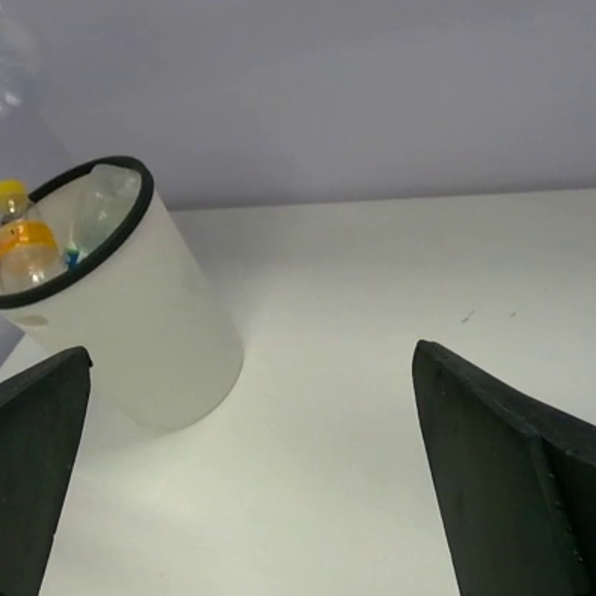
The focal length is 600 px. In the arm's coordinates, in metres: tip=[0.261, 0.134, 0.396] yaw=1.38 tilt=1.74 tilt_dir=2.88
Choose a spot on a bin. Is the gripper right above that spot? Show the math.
Bin: pixel (163, 338)
Spot straight below the gripper: below the picture
Offset right in the picture: about -0.203 m
Offset up in the picture: about 0.298 m
Picture right, in the arm's axes = (cos(yaw), sin(yaw)) = (cos(1.38), sin(1.38)) = (0.190, 0.982)
Picture up, in the arm's axes = (-sin(yaw), cos(yaw)) = (-0.982, 0.190)
Move = offset right * picture right + offset up * picture up = -0.203 * (0.190, 0.982) + 0.298 * (-0.982, 0.190) = (-0.331, -0.143) m
Goal = tip + move = (0.261, 0.134) + (-0.331, -0.143) = (-0.070, -0.009) m
Distance to move = sqrt((-0.331)^2 + (-0.143)^2) = 0.361 m
Lined up (within 0.02 m)? 0.361 >= 0.02, so no
